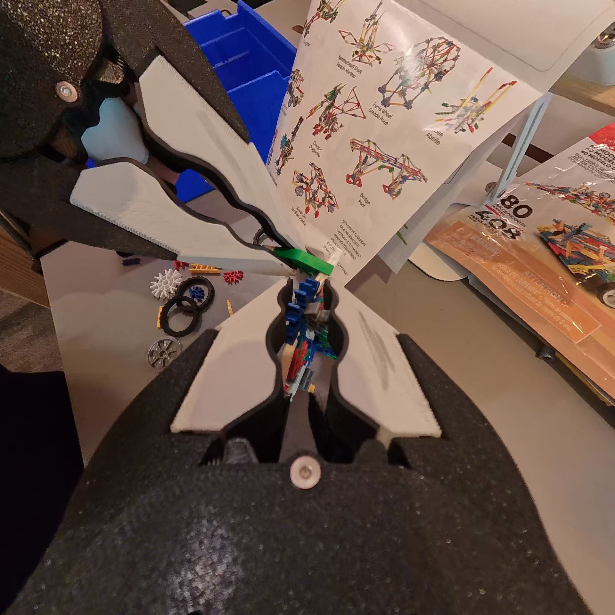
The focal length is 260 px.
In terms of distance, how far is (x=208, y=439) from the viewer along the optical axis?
6.1cm

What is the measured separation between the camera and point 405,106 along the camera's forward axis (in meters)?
0.15

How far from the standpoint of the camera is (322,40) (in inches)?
7.24

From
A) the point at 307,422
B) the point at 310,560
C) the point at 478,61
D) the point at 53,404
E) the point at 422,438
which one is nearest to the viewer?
the point at 310,560

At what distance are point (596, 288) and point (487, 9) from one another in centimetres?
23.2

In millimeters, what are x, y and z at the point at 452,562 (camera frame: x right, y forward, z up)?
(23, 41, -40)

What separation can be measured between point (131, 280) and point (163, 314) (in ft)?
0.27

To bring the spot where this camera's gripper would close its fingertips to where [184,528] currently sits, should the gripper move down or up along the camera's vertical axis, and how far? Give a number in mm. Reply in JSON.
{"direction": "down", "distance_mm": 52}

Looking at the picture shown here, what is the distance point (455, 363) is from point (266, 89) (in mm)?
346

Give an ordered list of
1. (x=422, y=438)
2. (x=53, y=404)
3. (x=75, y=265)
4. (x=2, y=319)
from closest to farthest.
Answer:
(x=422, y=438)
(x=53, y=404)
(x=75, y=265)
(x=2, y=319)

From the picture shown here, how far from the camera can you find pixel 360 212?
0.558 feet

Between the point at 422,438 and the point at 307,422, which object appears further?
the point at 307,422

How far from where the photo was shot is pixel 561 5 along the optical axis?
11.5cm

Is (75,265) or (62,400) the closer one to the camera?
(62,400)

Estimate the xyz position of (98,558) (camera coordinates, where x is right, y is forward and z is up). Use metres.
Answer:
(-0.033, 0.041, -0.039)

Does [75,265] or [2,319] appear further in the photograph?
[2,319]

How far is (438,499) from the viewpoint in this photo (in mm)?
48

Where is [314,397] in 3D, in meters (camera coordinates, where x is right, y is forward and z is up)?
(0.006, 0.233, -0.082)

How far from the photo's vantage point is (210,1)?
101.3 cm

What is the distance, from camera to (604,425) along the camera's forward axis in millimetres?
196

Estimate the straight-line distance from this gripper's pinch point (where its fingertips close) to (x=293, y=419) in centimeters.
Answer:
13.8

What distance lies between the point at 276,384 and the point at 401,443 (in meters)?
0.04

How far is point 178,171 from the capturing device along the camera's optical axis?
0.437 ft

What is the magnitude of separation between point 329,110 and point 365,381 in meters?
0.19

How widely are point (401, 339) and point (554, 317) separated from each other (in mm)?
209

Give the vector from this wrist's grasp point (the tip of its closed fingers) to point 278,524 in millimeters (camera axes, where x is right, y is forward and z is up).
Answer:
(-6, -108, -52)

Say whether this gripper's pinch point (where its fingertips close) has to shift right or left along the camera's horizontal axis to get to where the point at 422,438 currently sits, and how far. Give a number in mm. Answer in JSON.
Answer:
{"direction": "right", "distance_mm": 27}
